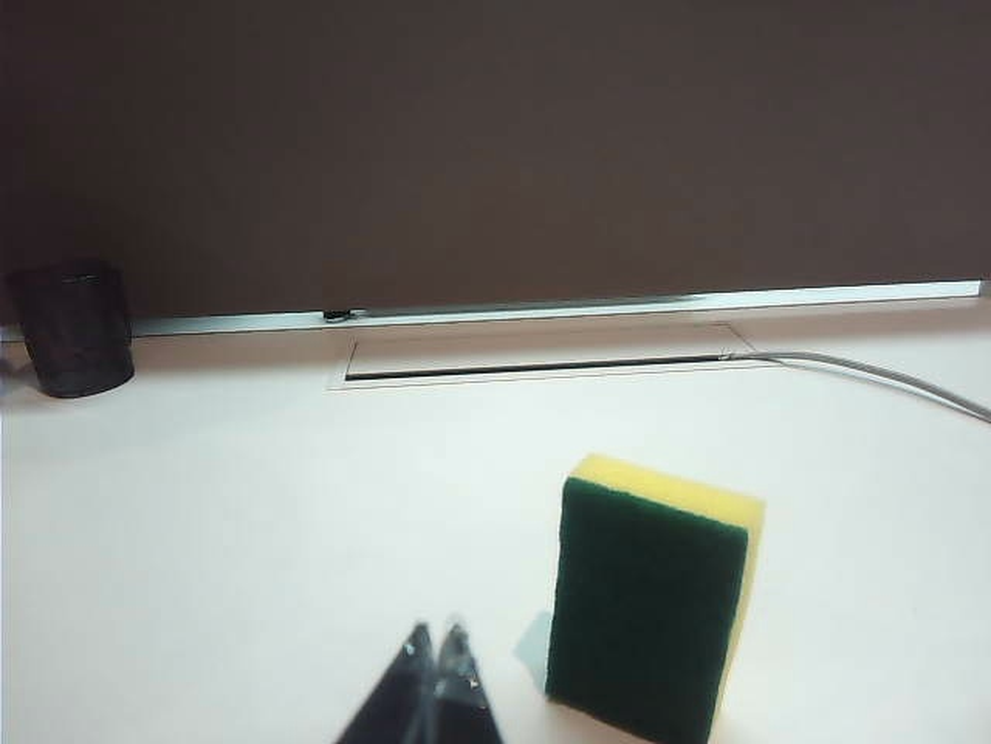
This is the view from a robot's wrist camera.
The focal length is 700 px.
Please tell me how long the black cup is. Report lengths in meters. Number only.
0.119
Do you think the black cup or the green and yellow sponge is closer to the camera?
green and yellow sponge
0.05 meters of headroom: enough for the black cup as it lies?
no
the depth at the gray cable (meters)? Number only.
0.558
